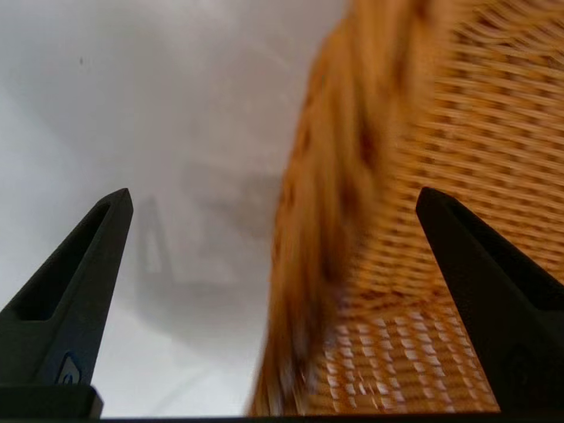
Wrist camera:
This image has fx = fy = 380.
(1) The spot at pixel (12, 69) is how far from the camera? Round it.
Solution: 11 cm or so.
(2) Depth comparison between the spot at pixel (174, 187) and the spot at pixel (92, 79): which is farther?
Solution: Probably the spot at pixel (174, 187).
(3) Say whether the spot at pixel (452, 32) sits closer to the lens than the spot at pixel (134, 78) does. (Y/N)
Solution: N
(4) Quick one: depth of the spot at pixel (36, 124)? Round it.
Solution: About 12 cm from the camera.
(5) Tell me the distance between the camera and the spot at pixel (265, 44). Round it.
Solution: 13 cm from the camera.
